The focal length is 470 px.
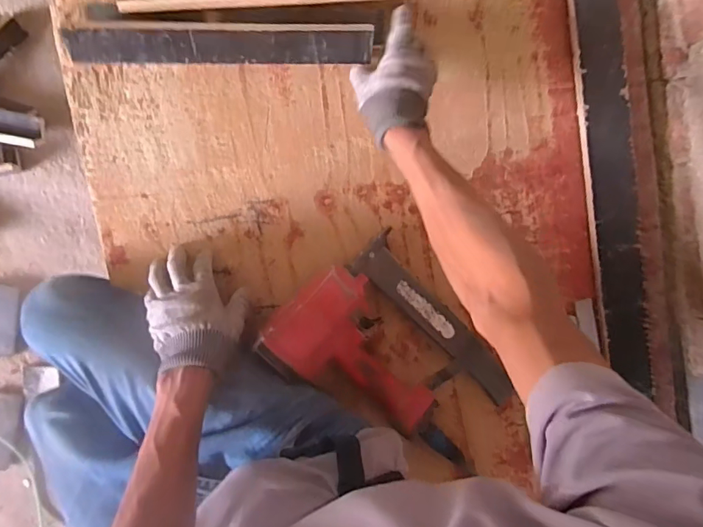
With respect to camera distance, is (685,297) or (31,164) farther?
(31,164)

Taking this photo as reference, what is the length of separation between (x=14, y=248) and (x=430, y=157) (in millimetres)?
1220

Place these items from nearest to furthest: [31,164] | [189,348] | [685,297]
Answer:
[189,348] < [685,297] < [31,164]

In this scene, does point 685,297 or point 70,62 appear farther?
point 685,297

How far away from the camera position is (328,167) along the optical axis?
651mm

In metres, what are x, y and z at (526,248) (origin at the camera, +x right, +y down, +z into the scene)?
(0.270, -0.023, 0.724)

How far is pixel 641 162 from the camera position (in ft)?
2.36

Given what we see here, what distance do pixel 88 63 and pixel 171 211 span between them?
0.692ft

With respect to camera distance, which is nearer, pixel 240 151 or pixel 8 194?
pixel 240 151

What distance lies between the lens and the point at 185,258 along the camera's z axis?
61.2 cm

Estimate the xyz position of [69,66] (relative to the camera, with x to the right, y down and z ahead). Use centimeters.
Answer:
(-36.1, -25.3, 60.2)

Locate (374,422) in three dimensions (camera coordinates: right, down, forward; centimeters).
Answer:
(3.2, 22.5, 66.5)

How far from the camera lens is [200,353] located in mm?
540

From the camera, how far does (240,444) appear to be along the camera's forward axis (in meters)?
0.56

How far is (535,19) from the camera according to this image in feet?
2.19

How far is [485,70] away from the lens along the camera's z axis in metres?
0.67

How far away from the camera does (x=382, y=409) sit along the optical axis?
0.67 meters

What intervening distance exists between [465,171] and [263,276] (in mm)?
323

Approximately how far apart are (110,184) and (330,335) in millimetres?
353

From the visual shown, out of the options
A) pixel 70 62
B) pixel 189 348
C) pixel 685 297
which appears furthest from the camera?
pixel 685 297

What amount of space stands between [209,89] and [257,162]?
112 millimetres

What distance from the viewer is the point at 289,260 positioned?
0.66 m

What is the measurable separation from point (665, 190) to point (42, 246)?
141.2 cm
